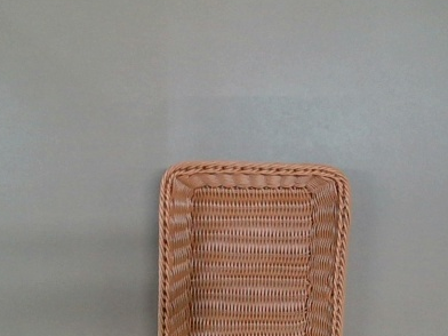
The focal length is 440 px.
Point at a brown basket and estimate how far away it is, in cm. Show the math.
Pixel: (254, 233)
Edge pixels: (160, 288), (343, 290)
Size in pixels = sqrt((343 - 160)^2 + (290 - 288)^2) = 183 px
Real size: about 24.0 cm
Depth = focal length * real size / size in pixels = 440 * 24.0 / 183 = 57.7 cm
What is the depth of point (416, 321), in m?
0.653
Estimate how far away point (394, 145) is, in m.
0.624
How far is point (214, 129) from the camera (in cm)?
61.2
